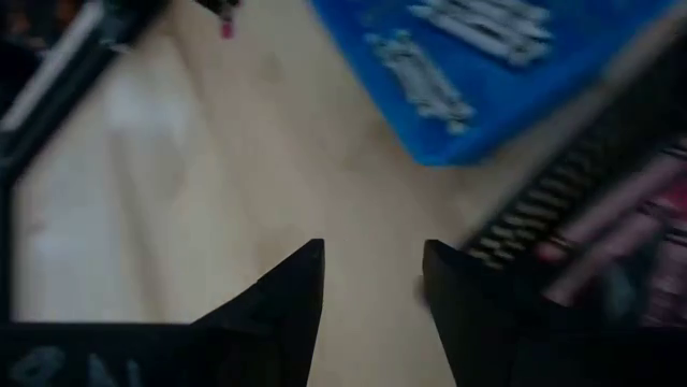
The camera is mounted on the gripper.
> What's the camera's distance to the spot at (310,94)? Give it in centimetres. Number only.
27.3
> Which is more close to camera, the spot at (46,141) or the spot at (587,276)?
spot at (587,276)
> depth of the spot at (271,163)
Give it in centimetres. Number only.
27.7
